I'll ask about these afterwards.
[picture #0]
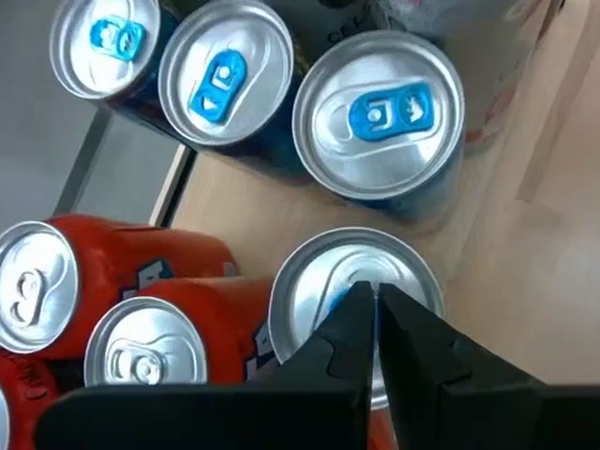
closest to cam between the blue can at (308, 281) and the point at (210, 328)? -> the blue can at (308, 281)
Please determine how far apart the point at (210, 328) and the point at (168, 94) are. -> roughly 3.3 inches
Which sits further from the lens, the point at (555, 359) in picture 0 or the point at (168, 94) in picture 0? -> the point at (555, 359) in picture 0
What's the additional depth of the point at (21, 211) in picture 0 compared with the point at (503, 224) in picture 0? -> roughly 53.7 inches
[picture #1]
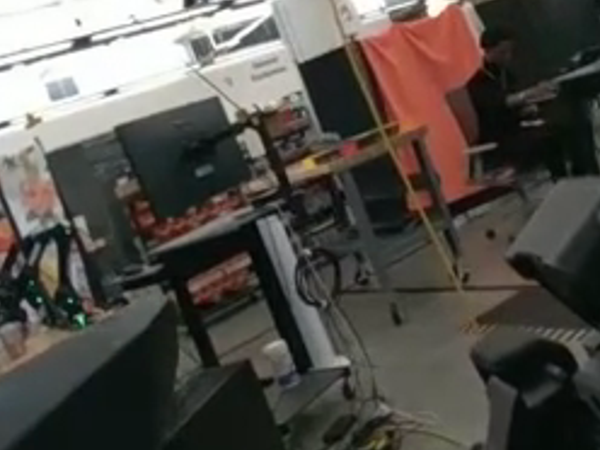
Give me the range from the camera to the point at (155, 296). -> roughly 137.3 inches
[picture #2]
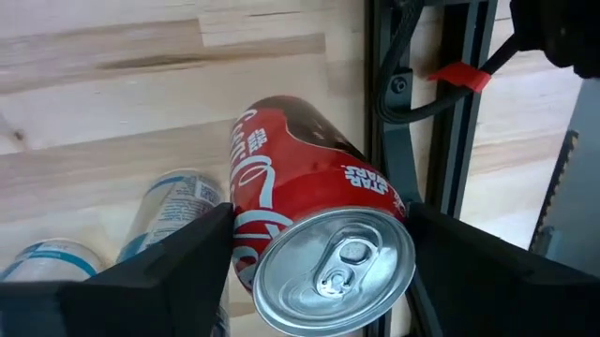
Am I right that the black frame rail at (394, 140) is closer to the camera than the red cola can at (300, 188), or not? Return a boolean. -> false
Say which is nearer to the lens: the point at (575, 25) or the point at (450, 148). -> the point at (575, 25)
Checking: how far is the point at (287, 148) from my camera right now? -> roughly 4.2 inches
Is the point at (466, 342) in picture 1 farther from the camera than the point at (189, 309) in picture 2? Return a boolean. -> true
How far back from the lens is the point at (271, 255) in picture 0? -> roughly 10.7 inches
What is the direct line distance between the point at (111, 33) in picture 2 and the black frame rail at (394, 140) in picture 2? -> roughly 6.5 inches
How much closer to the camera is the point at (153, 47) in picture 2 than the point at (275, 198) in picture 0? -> 4.6 inches
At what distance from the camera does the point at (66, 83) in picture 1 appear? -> roughly 194.2 inches
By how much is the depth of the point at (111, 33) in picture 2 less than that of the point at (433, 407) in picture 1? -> 117.3 inches
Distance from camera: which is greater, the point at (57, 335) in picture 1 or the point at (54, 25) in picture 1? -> the point at (54, 25) in picture 1
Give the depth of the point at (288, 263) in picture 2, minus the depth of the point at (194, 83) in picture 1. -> -203.1 inches
